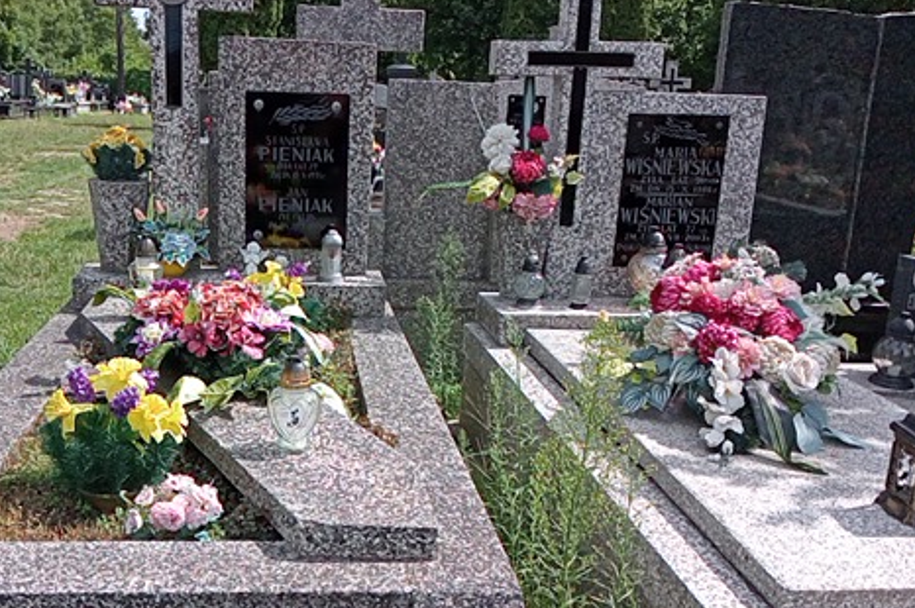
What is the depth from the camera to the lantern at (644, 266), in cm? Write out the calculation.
Edge pixels: (663, 235), (631, 292)
Real span parallel to the image plane: about 22.9 cm
Span in the image = sqrt((663 - 631)^2 + (292 - 235)^2) = 65 px
Focal length: about 1020 px
Depth = focal length * real span / span in the image = 1020 * 22.9 / 65 = 359.4 cm
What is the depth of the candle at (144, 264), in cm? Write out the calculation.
Edge pixels: (138, 236), (148, 286)
Real span parallel to the image plane: about 17.3 cm
Span in the image = sqrt((148 - 138)^2 + (286 - 236)^2) = 51 px
Depth = focal length * real span / span in the image = 1020 * 17.3 / 51 = 346.0 cm
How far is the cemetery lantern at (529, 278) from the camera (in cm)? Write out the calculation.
Edge pixels: (529, 250), (529, 307)
Real span parallel to the image plane: about 19.9 cm
Span in the image = 307 - 250 = 57 px
Depth = focal length * real span / span in the image = 1020 * 19.9 / 57 = 356.1 cm
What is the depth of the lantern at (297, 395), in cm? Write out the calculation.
Edge pixels: (300, 351), (294, 452)
Real span parallel to the image plane: about 19.2 cm
Span in the image = sqrt((300 - 294)^2 + (452 - 351)^2) = 101 px
Depth = focal length * real span / span in the image = 1020 * 19.2 / 101 = 193.9 cm
